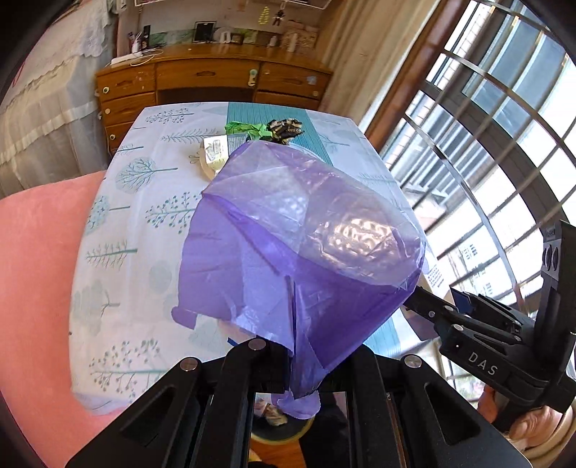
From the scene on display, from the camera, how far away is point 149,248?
0.244 meters

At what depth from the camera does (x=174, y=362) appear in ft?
0.617

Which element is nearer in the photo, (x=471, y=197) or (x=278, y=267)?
(x=278, y=267)

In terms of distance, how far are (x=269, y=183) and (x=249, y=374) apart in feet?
0.219

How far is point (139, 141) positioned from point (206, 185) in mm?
226

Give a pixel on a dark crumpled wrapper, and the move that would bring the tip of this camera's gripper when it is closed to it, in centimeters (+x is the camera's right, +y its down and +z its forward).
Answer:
(286, 130), offset (-1.9, -26.1, 25.8)

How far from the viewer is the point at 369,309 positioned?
2.75 inches

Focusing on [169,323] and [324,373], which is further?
[169,323]

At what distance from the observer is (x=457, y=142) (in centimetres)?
57.3

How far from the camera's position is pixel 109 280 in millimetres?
204

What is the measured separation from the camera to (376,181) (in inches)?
17.80

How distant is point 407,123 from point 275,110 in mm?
641

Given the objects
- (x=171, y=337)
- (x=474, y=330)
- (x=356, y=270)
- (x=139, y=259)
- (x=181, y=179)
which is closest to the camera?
(x=356, y=270)

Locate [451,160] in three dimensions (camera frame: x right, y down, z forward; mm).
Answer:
(558, -313, 613)

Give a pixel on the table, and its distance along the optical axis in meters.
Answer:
(119,230), 0.240 meters

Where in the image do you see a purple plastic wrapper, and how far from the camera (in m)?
[302, 252], 0.072 m

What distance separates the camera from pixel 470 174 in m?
0.549

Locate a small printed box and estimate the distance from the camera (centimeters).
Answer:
[214,153], 32.4 centimeters

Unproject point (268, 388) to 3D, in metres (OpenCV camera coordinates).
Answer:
(-0.011, 0.053, 0.070)

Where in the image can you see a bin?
(277,425)

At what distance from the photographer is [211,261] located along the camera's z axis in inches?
3.17

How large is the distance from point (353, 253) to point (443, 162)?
831mm
